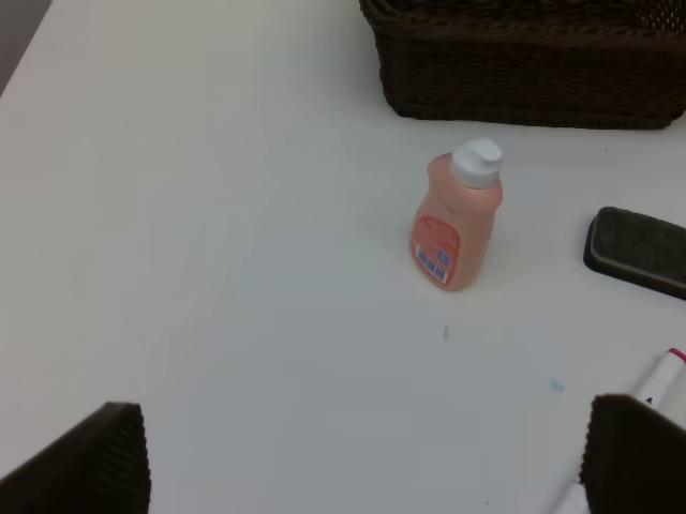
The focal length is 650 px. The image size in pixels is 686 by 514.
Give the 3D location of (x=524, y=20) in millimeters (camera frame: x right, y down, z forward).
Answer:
(115, -157, 428)

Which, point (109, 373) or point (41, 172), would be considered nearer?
point (109, 373)

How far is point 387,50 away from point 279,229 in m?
0.146

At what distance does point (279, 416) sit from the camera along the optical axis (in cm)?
36.9

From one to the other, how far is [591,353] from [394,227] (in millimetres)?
151

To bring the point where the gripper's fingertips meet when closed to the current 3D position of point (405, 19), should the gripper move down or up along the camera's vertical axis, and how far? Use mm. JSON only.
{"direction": "up", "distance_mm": 187}

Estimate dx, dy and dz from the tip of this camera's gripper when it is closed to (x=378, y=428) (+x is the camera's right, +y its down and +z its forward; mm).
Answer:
(14, 65, 244)

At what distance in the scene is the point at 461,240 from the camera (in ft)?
1.241

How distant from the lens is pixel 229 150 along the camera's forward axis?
1.592 ft

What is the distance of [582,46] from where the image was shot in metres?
0.431

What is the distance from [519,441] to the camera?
1.215 ft

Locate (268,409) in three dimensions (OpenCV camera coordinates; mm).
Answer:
(-46, 85, 370)

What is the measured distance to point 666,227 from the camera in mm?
447

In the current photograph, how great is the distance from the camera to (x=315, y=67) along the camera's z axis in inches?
21.51

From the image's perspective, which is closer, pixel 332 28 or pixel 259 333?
pixel 259 333

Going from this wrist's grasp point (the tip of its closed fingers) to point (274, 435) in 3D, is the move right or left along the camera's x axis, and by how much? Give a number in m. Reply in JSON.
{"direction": "left", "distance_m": 0.044}

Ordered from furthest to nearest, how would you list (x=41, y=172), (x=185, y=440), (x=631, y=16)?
(x=631, y=16) → (x=41, y=172) → (x=185, y=440)

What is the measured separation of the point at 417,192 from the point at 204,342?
0.620 feet

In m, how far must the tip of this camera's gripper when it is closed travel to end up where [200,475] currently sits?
0.251

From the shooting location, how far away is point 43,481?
3.55 inches

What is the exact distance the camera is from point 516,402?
38.4 cm

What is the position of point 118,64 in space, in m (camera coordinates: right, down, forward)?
(-0.186, -0.158, 0.528)

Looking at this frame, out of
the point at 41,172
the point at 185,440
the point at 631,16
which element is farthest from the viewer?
the point at 631,16

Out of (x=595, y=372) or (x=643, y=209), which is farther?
(x=643, y=209)

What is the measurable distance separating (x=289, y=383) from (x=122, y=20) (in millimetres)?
366

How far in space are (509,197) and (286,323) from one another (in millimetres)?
194

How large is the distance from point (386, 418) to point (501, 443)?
2.59 inches
